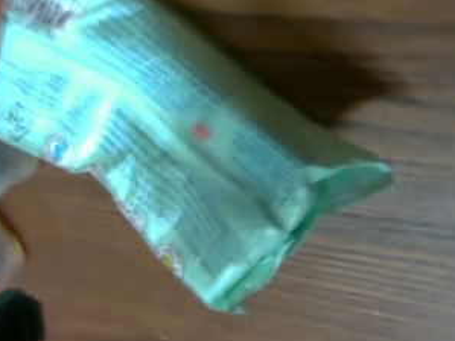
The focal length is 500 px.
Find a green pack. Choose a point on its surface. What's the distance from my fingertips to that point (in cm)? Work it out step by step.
Where the fingertips would meet: at (276, 317), depth ~ 9.5 cm
Green pack: at (114, 93), depth ~ 14.1 cm
Ahead = object depth - fingertip depth = 14.1 - 9.5 = 4.6 cm
Right of the fingertips ~ -4.6 cm
Down from the fingertips ~ -4.7 cm
Straight-line distance = sqrt(ahead**2 + right**2 + down**2) = sqrt(4.6**2 + (-4.6)**2 + (-4.7)**2) = 8.0 cm
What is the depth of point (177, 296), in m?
0.21
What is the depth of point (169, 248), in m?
0.15
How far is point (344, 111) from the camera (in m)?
0.14
